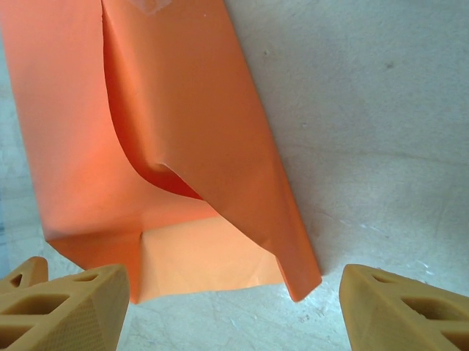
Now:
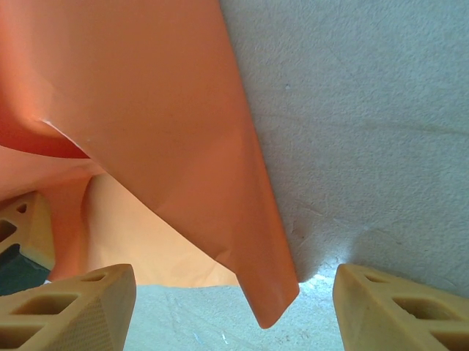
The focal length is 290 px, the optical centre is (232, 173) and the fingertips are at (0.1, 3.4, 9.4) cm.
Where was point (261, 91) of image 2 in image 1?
[286, 128]
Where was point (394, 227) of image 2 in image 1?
[383, 224]
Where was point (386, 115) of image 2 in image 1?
[373, 145]
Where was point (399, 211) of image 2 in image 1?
[385, 213]
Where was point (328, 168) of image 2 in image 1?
[335, 183]
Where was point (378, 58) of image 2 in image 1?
[366, 107]
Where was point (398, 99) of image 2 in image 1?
[380, 135]
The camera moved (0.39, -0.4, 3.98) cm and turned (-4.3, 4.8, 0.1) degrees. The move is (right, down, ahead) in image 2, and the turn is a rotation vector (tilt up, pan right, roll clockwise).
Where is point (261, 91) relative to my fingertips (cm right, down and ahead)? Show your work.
Match in image 1: (286, 128)
Lens distortion: small
Corrected for the turn = (286, 128) rotated by (4.3, -4.8, -0.1) degrees = (262, 106)
Parallax in y = 106 − 91 = 15 px
Pixels from centre = 106 − 173 = -67 px
Depth = (focal length × move down − pixels from centre × move ahead) / parallax = (290 × (-0.4) − (-67) × 3.98) / 15 = (-116 − (-266.66)) / 15 = 150.66 / 15 = 10.0 cm
Right of the camera = (x − centre x) × depth / focal length = (261 − 232) × 10.0 / 290 = 1.0 cm
Down from the camera = (y − centre y) × depth / focal length = (91 − 173) × 10.0 / 290 = -2.8 cm
Offset = (right, down, depth) − fingertips = (1.0, -2.8, 10.0) − (0.1, 3.4, 9.4) = (0.9, -6.2, 0.6) cm
Between the fingers? no
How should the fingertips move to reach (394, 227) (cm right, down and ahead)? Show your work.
Match in image 1: (383, 224)
Lens distortion: small
Corrected for the turn = (383, 224) rotated by (4.3, -4.8, -0.1) degrees = (352, 200)
Parallax in x = 352 − 394 = -42 px
Pixels from centre = 352 − 232 = 120 px
Depth = (focal length × move right − pixels from centre × move ahead) / parallax = (290 × 0.39 − 120 × 3.98) / (-42) = (113.1 − 477.6) / (-42) = -364.5 / (-42) = 8.7 cm
Right of the camera = (x − centre x) × depth / focal length = (394 − 232) × 8.7 / 290 = 4.9 cm
Down from the camera = (y − centre y) × depth / focal length = (227 − 173) × 8.7 / 290 = 1.6 cm
Offset = (right, down, depth) − fingertips = (4.9, 1.6, 8.7) − (0.1, 3.4, 9.4) = (4.8, -1.8, -0.7) cm
Between the fingers? no
